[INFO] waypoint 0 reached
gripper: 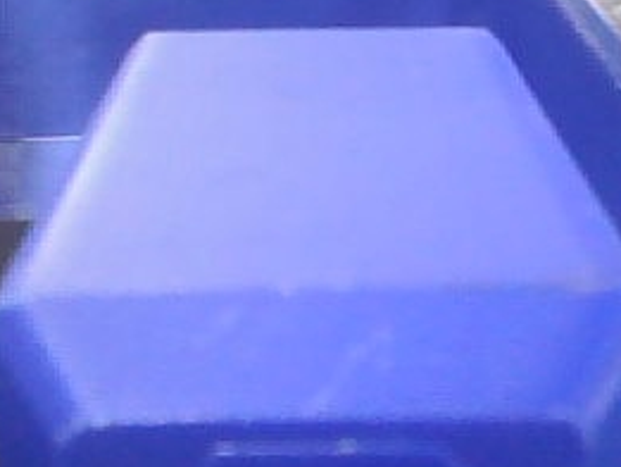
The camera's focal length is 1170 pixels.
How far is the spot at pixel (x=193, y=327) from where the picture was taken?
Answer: Depth: 7.6cm.
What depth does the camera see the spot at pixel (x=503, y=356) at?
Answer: Its depth is about 7.4cm.
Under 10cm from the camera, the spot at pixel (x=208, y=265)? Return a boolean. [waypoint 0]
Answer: true
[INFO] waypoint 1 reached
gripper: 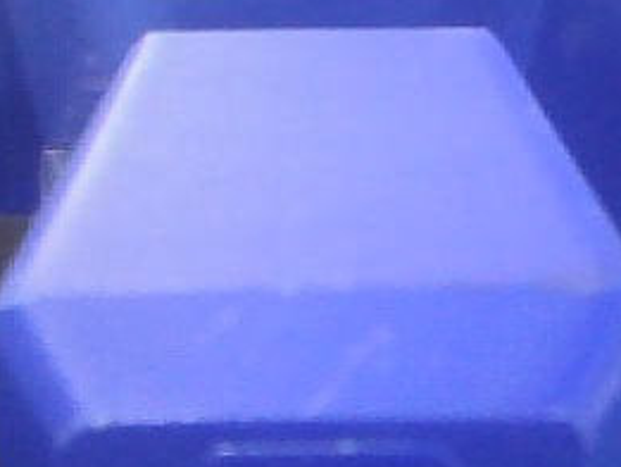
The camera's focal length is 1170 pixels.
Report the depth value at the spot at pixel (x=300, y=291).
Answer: Depth: 7.6cm.
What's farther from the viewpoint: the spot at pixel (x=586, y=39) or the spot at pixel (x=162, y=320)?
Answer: I think the spot at pixel (x=586, y=39).
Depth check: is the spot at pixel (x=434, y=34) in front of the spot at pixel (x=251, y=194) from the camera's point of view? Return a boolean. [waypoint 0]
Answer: false
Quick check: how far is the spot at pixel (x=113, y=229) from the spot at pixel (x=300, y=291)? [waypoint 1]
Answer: Around 1.6cm.
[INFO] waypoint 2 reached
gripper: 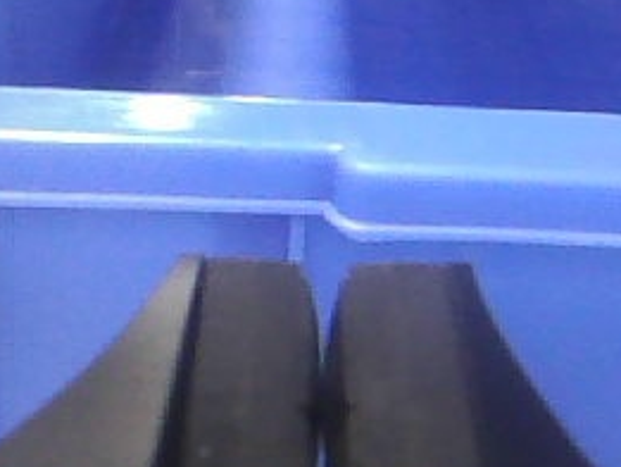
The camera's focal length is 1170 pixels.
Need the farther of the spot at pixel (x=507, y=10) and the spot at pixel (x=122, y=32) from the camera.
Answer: The spot at pixel (x=507, y=10) is deeper.
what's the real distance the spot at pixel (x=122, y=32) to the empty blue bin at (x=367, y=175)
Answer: Approximately 36.0cm.
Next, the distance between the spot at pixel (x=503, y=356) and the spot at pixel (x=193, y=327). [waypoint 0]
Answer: They're about 1.9cm apart.
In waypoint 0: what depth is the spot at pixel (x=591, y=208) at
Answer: Maybe 9.0cm.
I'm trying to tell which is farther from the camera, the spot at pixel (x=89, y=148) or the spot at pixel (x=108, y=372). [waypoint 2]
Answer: The spot at pixel (x=89, y=148) is more distant.
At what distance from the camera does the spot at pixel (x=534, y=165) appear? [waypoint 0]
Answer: 9.5cm, roughly.
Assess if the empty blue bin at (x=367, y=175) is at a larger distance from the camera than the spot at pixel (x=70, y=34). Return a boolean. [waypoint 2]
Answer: false
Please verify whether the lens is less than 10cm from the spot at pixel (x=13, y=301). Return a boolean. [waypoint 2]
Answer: false
